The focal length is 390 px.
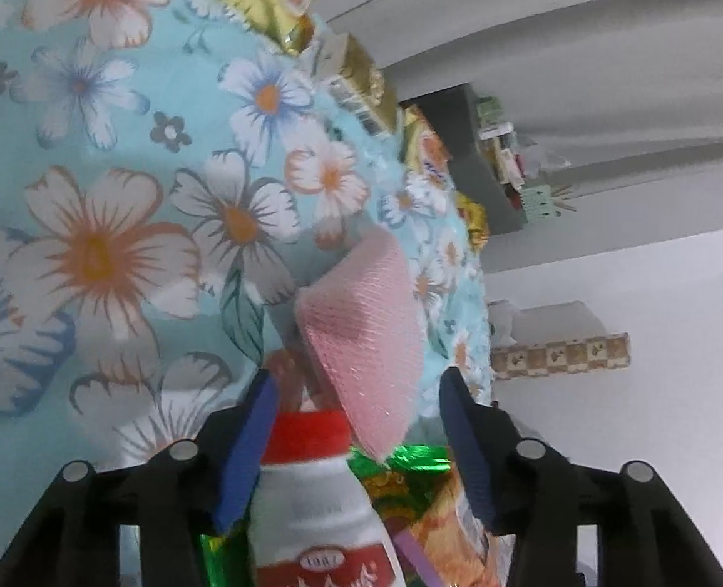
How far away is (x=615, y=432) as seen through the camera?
1.481 metres

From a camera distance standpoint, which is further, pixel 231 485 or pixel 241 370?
pixel 241 370

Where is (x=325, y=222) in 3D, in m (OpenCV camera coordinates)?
(-0.019, -0.037, 0.200)

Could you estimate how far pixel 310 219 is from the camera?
0.190 m

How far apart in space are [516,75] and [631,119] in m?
0.529

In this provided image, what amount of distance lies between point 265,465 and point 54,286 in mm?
92

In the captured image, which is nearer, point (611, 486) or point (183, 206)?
point (611, 486)

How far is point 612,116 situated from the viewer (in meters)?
1.097

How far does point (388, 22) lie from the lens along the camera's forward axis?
0.786m

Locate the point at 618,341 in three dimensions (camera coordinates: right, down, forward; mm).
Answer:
(1171, 225, 1466)

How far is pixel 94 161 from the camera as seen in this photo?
0.097m

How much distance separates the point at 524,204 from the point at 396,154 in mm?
1222

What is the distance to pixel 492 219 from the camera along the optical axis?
1322 millimetres

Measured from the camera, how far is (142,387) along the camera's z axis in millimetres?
104

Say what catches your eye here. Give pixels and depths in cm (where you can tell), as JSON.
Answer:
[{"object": "patterned box", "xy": [559, 355], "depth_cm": 162.5}, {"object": "pink foam net", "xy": [362, 336]}, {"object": "green foil wrapper", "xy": [409, 461], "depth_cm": 20.4}, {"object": "orange snack bag", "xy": [459, 549]}, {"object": "white bottle", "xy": [334, 561], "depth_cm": 10.6}, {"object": "floral cloth", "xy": [46, 198], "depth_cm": 8.3}]

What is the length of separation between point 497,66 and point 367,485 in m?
1.055

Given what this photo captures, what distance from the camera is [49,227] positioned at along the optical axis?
8.4 cm

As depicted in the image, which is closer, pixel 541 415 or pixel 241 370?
pixel 241 370
